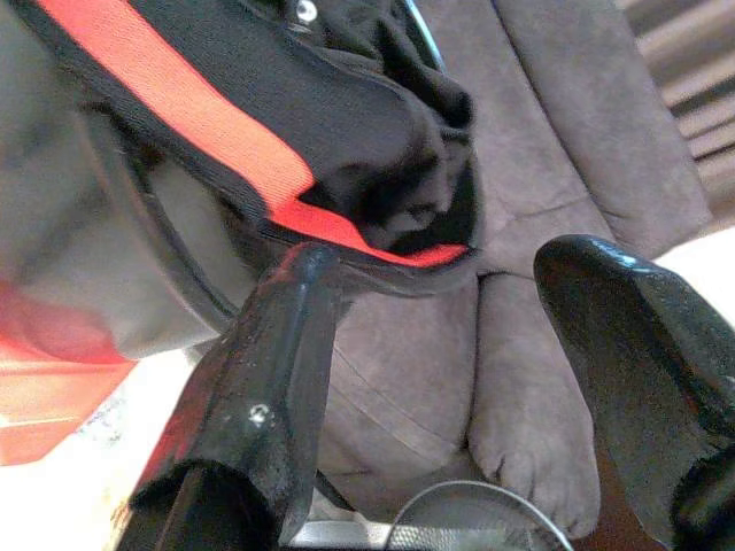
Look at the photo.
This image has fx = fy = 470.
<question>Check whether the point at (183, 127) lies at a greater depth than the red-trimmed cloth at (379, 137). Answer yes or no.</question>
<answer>No.</answer>
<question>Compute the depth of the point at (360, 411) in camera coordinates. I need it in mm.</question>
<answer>It's roughly 671 millimeters from the lens.</answer>
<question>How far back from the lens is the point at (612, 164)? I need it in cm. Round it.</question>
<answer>Its depth is about 103 centimeters.</answer>
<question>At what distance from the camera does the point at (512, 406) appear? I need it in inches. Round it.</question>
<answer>About 29 inches.</answer>
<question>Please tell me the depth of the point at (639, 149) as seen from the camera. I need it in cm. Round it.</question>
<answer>Roughly 102 centimeters from the viewpoint.</answer>
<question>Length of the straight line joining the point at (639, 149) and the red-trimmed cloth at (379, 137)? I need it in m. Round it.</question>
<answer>About 1.08 meters.</answer>
